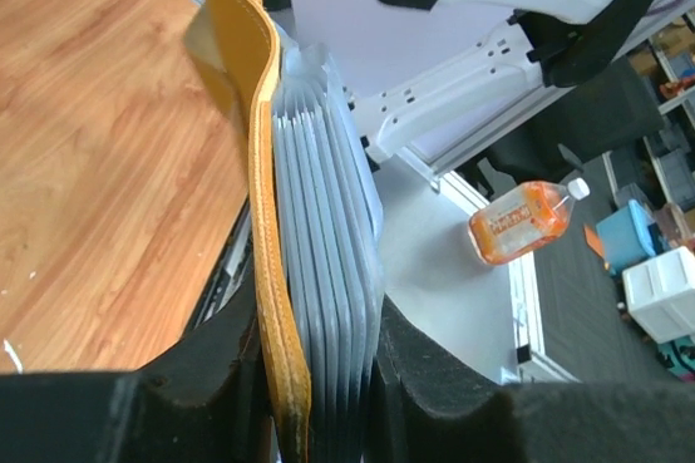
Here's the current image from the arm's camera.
The horizontal offset in the image from the tool tip to the tan leather at column 232, row 38 is 2.3 centimetres to the left.
Only counting the approach direction, the tan leather at column 232, row 38 is forward of the fingertip plane by 3.9 centimetres.
